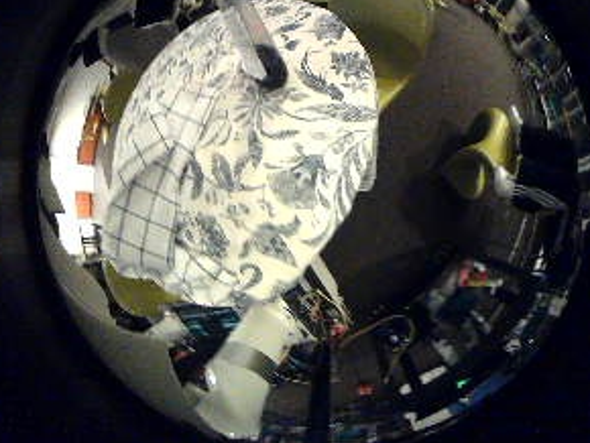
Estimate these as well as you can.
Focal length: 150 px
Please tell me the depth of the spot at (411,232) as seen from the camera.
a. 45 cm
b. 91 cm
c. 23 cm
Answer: b
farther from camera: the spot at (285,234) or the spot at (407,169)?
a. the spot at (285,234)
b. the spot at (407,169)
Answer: b
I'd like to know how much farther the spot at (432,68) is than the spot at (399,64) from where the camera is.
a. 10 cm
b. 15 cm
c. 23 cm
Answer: c
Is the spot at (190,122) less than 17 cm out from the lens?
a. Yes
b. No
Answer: b
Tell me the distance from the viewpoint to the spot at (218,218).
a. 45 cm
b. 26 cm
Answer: b
